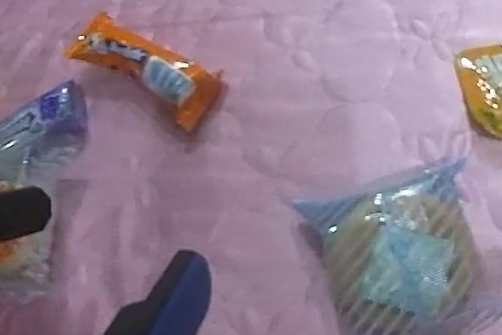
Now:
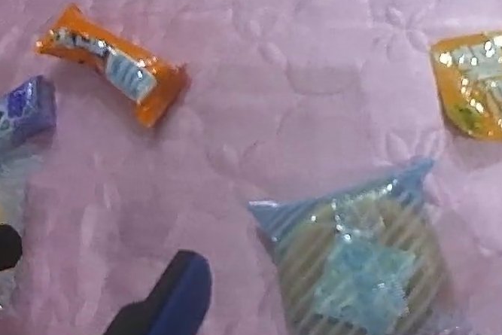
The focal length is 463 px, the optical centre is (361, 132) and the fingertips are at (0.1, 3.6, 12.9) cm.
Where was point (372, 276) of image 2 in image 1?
[416, 263]
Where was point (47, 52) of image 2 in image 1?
[77, 57]
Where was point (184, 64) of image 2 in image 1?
[221, 70]
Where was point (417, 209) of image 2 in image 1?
[452, 203]
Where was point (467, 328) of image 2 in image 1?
out of view
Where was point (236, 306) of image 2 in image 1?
[282, 297]
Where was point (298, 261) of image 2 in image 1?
[347, 252]
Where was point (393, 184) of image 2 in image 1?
[431, 180]
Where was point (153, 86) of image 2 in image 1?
[192, 91]
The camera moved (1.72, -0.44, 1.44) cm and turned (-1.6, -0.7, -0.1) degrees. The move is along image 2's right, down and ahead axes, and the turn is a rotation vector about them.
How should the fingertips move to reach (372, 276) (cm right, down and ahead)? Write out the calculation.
Match in image 1: (416, 263)
Lens distortion: small
With the camera's turn undone = (416, 263) rotated by (1.6, 0.7, 0.1) degrees = (421, 249)
Parallax in x = 421 - 372 = 49 px
Pixels from centre = 421 - 361 = 60 px
Depth = (focal length * move right - pixels from centre * move ahead) / parallax = (463 * 1.72 - 60 * 1.44) / 49 = (796.36 - 86.4) / 49 = 709.96 / 49 = 14.5 cm
Right of the camera ≈ 0.4 cm
Down from the camera ≈ 4.7 cm
Offset = (right, down, depth) - fingertips = (0.4, 4.7, 14.5) - (0.1, 3.6, 12.9) = (0.3, 1.1, 1.6) cm
Between the fingers? maybe
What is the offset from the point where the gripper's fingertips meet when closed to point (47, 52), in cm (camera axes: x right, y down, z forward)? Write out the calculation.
Match in image 1: (77, 57)
Lens distortion: too large to triangulate
Depth by eye ≈ 21.7 cm
Right of the camera ≈ -18.0 cm
Down from the camera ≈ -4.6 cm
Offset = (right, down, depth) - fingertips = (-18.0, -4.6, 21.7) - (0.1, 3.6, 12.9) = (-18.1, -8.2, 8.8) cm
Between the fingers? no
